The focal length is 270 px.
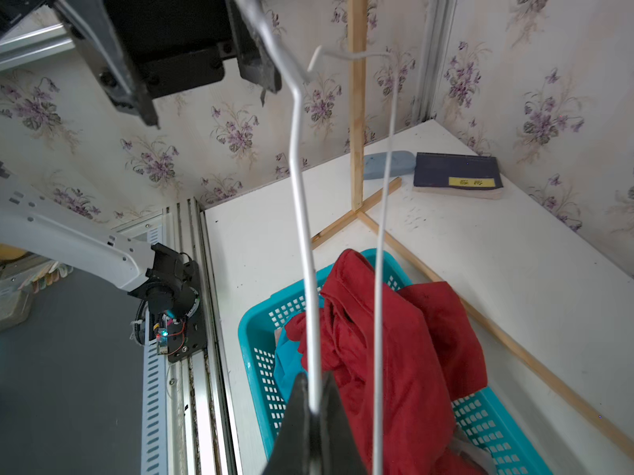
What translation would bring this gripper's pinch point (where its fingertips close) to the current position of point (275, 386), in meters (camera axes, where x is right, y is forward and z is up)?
(-0.059, 0.292, -0.152)

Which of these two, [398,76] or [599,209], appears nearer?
[599,209]

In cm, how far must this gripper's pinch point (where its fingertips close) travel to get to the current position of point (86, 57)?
18.1

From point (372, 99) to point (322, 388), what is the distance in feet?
2.624

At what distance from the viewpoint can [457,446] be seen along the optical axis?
31.1 centimetres

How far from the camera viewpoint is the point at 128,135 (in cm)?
58.6

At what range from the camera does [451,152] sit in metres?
0.705

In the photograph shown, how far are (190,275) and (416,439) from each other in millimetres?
504

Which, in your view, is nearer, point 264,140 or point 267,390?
point 267,390

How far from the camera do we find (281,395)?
387mm

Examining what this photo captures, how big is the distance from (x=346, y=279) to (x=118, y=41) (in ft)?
0.929

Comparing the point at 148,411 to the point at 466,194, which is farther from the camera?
the point at 466,194

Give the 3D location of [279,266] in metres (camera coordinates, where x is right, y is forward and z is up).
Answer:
(-0.081, 0.575, -0.058)

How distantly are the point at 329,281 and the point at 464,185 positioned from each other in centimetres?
45.8

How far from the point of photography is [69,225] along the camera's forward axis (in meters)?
0.332

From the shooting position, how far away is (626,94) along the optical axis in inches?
16.66

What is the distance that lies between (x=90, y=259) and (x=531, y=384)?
65.5cm

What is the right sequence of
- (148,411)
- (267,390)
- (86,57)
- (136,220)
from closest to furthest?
(86,57) < (267,390) < (148,411) < (136,220)

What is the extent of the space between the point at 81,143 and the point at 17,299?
352 mm

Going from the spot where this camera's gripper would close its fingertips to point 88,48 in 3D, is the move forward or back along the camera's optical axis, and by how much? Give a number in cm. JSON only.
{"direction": "forward", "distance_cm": 3.0}

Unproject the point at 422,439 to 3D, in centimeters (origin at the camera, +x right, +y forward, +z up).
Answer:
(9.1, 23.3, -16.4)

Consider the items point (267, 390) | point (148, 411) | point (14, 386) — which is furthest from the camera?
point (14, 386)

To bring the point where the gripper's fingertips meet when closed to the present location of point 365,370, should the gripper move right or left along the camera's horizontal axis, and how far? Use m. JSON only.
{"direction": "right", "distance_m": 0.053}

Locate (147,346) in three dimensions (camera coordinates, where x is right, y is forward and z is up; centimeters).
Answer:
(-32.7, 50.8, -19.6)

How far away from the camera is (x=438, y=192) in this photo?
24.94 inches

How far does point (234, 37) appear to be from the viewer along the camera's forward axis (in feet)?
0.550

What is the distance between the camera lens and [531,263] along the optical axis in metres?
0.508
